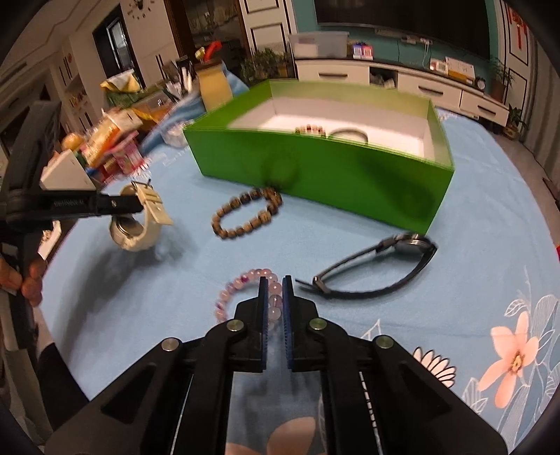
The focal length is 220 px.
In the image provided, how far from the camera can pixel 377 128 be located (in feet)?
0.958

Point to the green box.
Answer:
[326,175]

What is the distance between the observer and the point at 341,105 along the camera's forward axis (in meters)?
0.297

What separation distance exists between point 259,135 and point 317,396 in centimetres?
20.6

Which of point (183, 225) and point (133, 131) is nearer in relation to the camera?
point (183, 225)

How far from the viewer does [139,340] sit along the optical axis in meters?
0.141

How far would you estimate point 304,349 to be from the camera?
6.7 centimetres

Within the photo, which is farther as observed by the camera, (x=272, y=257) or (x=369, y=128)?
(x=369, y=128)

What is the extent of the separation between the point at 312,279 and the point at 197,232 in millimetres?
124

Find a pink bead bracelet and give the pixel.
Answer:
(242, 294)

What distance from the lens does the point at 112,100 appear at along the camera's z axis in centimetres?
41.8

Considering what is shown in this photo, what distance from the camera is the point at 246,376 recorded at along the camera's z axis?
0.389ft

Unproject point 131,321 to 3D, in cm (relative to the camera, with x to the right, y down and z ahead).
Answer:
(-13.5, 8.7, 15.3)

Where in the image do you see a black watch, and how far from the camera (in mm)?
(378, 266), 155 mm

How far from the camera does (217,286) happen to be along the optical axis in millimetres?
168

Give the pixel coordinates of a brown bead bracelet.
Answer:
[245, 214]

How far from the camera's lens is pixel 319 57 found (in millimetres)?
1325

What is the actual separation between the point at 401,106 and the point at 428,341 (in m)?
0.304

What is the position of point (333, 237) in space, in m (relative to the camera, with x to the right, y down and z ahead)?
(0.049, 0.008, 0.181)

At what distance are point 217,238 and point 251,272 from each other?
55mm

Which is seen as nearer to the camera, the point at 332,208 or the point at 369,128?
the point at 332,208
